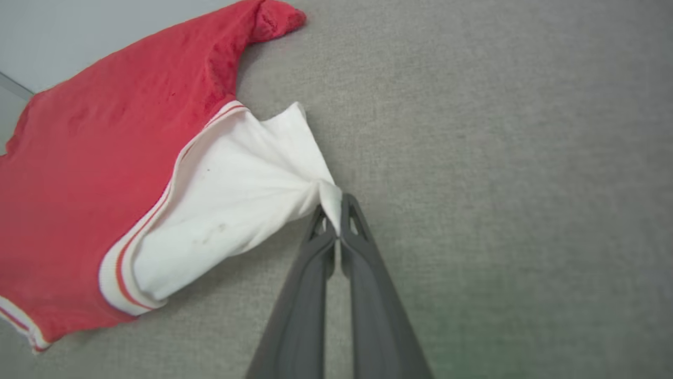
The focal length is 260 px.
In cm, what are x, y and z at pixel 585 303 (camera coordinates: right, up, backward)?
(9.7, -4.5, -9.3)

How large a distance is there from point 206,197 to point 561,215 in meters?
0.178

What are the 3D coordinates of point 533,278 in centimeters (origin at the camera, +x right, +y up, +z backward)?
(8.1, -3.7, -10.1)

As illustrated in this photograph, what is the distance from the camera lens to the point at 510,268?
10.5cm

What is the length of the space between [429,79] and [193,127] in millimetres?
168

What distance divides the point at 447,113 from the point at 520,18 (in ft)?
0.326

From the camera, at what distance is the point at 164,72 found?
230 mm

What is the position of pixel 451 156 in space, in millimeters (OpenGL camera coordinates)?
(60, 16, -132)

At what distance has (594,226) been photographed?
0.338ft

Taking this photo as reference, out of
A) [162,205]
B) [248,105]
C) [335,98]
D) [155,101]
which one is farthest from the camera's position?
[155,101]

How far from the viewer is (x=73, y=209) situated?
18.4 centimetres

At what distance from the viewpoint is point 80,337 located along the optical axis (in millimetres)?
147

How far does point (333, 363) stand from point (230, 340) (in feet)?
0.172

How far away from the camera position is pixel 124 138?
208mm

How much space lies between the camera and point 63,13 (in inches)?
19.32

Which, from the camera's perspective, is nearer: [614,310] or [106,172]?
[614,310]

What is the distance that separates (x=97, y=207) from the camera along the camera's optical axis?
179 millimetres

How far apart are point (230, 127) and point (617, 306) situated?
209 millimetres

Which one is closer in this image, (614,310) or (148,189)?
(614,310)

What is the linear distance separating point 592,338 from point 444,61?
15.9 centimetres

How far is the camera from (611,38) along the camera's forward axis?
0.143 m

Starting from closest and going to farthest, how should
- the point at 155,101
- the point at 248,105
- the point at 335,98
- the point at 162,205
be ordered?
the point at 162,205
the point at 335,98
the point at 248,105
the point at 155,101
